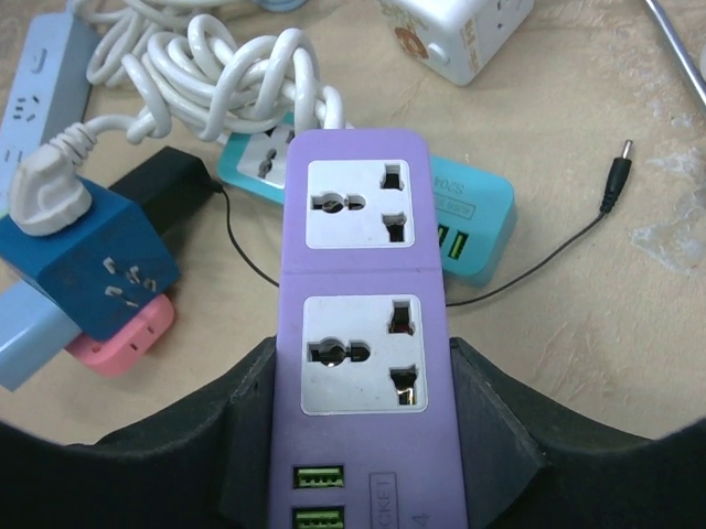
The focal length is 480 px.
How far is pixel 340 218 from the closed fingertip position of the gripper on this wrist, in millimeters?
45

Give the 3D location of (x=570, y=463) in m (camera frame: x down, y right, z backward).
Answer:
(0.025, 0.028, -0.059)

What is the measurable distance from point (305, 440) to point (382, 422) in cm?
2.1

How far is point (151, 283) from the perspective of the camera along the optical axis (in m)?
0.269

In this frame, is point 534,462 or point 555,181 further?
point 555,181

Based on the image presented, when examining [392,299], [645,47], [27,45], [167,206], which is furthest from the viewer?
[27,45]

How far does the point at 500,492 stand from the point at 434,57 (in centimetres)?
21.8

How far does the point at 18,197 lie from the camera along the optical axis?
0.720 feet

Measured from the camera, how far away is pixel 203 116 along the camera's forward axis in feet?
0.733

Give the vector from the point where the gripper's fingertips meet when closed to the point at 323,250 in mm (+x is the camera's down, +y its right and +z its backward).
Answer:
(-33, -13, -3)

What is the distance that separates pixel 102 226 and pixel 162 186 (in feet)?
0.159

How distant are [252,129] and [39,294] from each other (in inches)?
5.39

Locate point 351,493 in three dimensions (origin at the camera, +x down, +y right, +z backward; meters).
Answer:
(0.059, 0.000, -0.122)

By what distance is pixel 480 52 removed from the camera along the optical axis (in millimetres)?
236

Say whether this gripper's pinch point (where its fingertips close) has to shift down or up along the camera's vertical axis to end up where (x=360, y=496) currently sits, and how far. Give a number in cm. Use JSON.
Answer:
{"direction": "down", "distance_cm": 3.1}

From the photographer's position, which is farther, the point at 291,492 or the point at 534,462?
the point at 291,492

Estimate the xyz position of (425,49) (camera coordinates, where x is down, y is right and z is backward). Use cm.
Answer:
(-11.1, 3.8, -24.6)

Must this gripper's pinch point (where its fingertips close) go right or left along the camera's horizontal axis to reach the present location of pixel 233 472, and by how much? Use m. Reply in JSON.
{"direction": "left", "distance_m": 0.027}

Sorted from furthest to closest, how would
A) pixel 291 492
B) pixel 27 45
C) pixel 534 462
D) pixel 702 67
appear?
pixel 27 45 > pixel 702 67 > pixel 291 492 > pixel 534 462

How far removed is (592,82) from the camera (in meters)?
0.236

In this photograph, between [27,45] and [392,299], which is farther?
[27,45]

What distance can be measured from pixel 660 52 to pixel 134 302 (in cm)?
30.0

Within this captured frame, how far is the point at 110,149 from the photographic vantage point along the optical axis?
1.129 feet

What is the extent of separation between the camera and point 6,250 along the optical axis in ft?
0.760

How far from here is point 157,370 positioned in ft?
0.970

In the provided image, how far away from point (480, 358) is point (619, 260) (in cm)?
12.9

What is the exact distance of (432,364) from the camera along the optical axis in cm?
13.5
